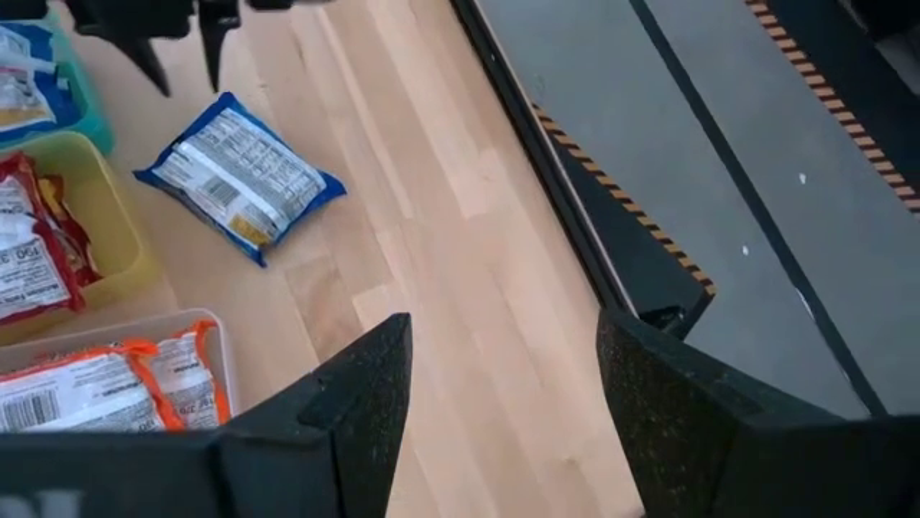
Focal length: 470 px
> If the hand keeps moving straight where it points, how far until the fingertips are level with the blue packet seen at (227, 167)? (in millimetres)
322 mm.
